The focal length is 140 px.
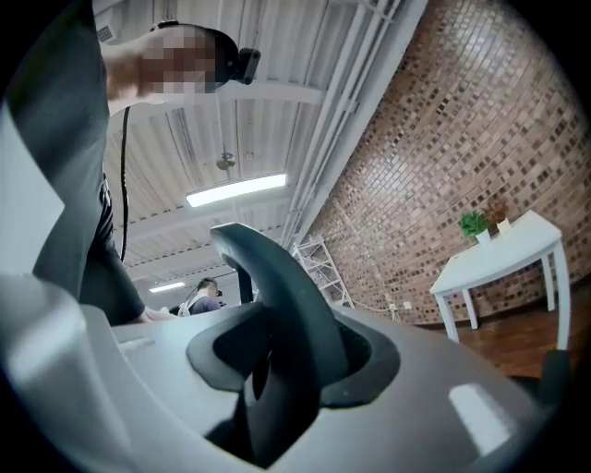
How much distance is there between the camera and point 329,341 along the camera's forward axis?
6.3cm

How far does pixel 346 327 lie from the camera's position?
0.064m
